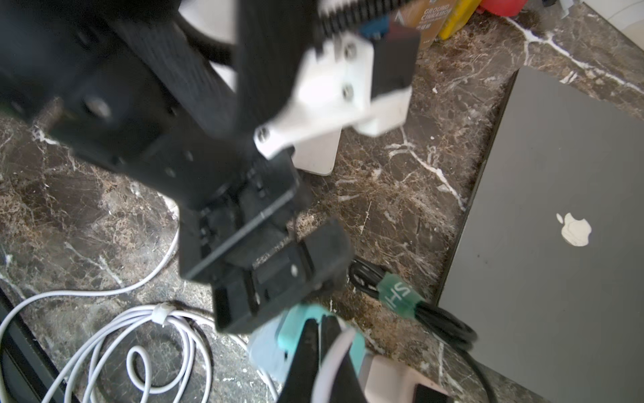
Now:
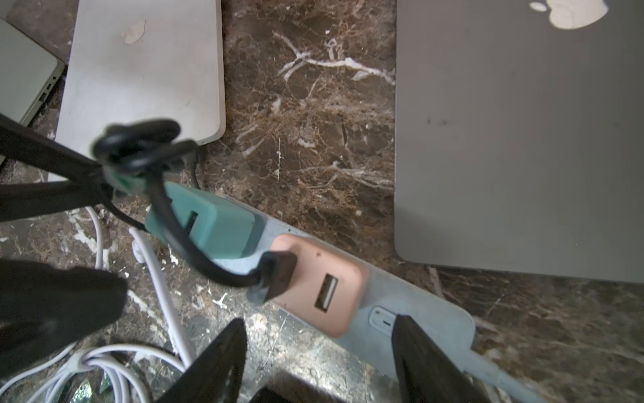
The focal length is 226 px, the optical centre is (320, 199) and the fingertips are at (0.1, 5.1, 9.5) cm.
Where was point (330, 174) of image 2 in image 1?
[400, 250]
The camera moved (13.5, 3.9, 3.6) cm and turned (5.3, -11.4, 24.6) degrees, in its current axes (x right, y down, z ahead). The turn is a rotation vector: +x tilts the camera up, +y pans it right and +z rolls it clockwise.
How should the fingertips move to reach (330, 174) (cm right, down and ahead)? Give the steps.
In image 1: (400, 250)
Lens distortion: small
Corrected for the turn = (400, 250) rotated by (-5.3, 11.4, -24.6) degrees = (477, 225)
Parallax in x = 477 - 330 = 147 px
Pixels from centre = 477 - 320 = 157 px
Depth = (focal length * move right - pixels from centre * move ahead) / parallax = (226 * 13.5 - 157 * 3.6) / 147 = (3051 - 565.2) / 147 = 2485.8 / 147 = 16.9 cm
Right of the camera = (x - centre x) * depth / focal length = (330 - 320) * 16.9 / 226 = 0.7 cm
Down from the camera = (y - centre y) * depth / focal length = (174 - 199) * 16.9 / 226 = -1.9 cm
From the fingertips = (right, down, depth) - fingertips = (0.7, -1.9, 16.9) - (0.1, 5.1, 9.5) = (0.6, -7.0, 7.4) cm
Between the fingers? no
